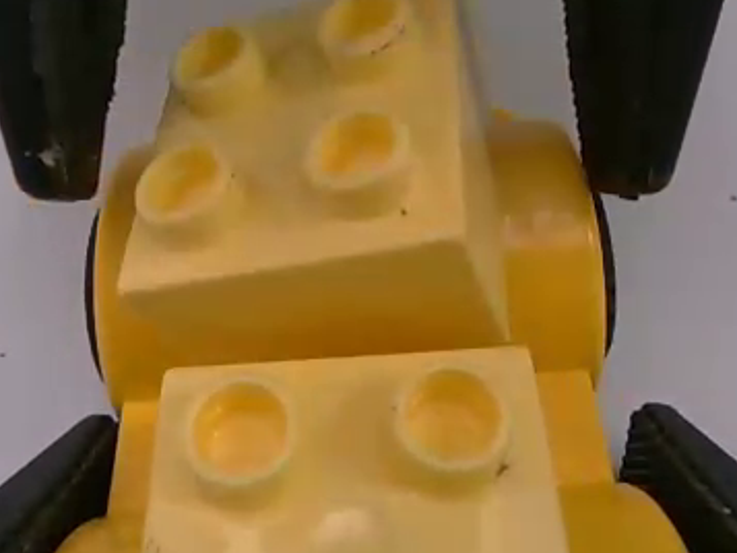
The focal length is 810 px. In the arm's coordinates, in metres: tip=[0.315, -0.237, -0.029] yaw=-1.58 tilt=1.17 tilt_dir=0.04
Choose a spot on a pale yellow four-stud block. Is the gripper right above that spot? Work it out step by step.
Pale yellow four-stud block: pixel (345, 492)
Where the gripper would land: (376, 459)
Error right in the image ≈ 0.001 m
Error up in the image ≈ -0.015 m
Image right, in the arm's axes = (cos(yaw), sin(yaw)) = (cos(-1.58), sin(-1.58)) = (-0.009, -1.000)
Image up, in the arm's axes = (-sin(yaw), cos(yaw)) = (1.000, -0.009)
Move = error right * image right + error up * image up = 0.001 * (-0.009, -1.000) + (-0.015) * (1.000, -0.009) = (-0.015, -0.001) m
Target = tip + move = (0.315, -0.237) + (-0.015, -0.001) = (0.300, -0.238) m
Length of the move = sqrt((-0.015)^2 + (-0.001)^2) = 0.015 m
Lined up (within 0.02 m)? 0.015 < 0.02, so yes
